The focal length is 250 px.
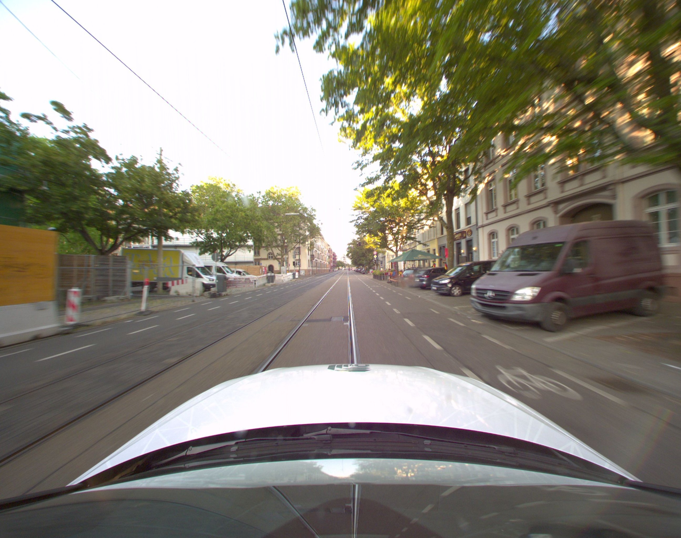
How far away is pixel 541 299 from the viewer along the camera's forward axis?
19.0 ft

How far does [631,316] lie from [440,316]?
4774 millimetres

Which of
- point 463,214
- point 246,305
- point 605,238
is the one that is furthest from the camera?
point 463,214

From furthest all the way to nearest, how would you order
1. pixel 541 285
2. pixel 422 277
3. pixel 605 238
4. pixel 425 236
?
pixel 425 236 > pixel 422 277 > pixel 605 238 > pixel 541 285

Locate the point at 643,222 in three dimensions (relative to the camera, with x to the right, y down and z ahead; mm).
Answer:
(8307, -1247, 7105)

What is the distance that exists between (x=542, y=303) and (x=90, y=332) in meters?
12.4

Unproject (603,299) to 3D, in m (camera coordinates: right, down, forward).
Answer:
(6.35, 0.78, 6.26)

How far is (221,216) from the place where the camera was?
994 inches

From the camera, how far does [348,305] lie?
34.7 feet

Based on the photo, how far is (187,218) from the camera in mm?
16811

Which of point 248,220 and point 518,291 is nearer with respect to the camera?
point 518,291

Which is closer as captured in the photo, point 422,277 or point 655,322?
point 655,322

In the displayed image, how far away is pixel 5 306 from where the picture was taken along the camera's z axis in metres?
6.47

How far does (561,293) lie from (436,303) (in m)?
5.48

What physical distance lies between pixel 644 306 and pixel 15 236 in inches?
653

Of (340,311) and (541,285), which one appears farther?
(340,311)

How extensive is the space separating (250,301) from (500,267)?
11.4m

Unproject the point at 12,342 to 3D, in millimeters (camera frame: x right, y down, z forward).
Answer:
(-8443, 1893, 6469)

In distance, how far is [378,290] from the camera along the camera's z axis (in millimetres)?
17435

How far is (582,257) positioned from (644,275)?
1.86m

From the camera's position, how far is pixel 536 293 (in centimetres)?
581

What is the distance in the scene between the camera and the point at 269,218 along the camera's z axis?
54970 millimetres

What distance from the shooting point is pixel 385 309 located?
376 inches
